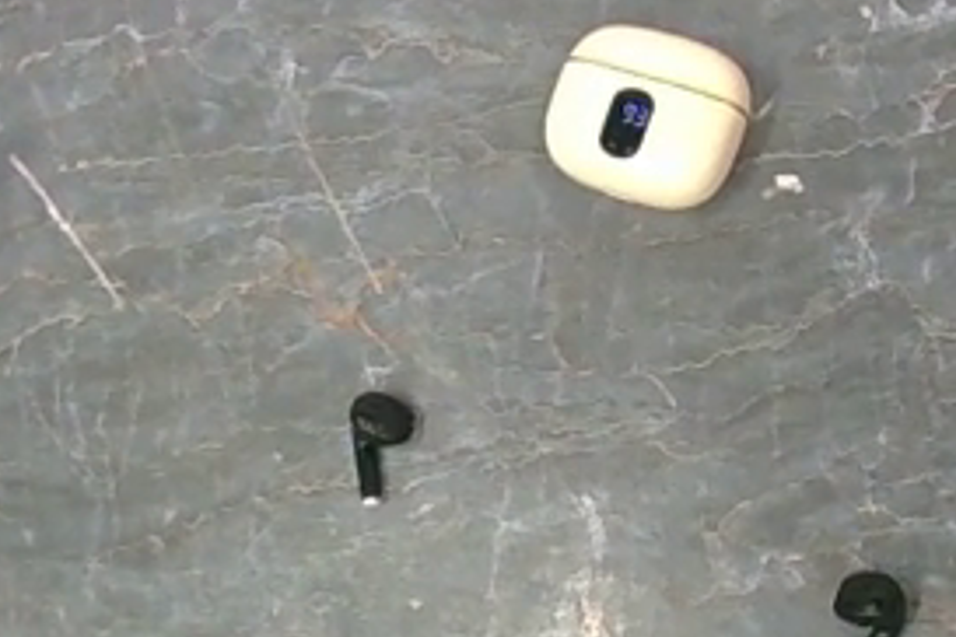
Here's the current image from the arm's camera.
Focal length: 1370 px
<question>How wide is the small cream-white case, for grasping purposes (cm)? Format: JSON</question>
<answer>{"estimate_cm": 5.1}</answer>
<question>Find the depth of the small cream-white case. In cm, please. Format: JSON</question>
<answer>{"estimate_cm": 35.9}</answer>
